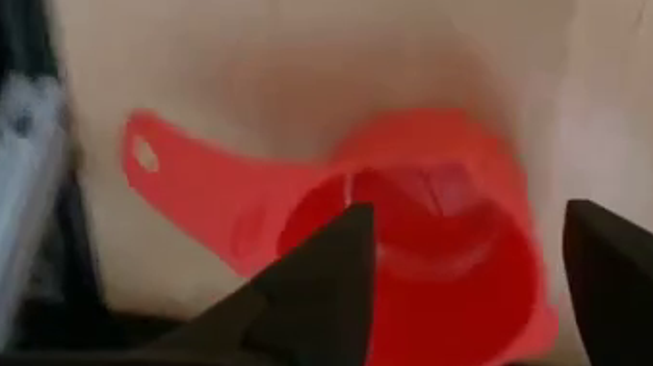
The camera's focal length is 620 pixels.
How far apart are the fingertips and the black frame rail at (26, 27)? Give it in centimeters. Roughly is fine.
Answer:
The black frame rail at (26, 27) is 21 cm away.
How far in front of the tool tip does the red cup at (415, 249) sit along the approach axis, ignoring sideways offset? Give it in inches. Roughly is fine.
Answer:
Estimated 4 in.
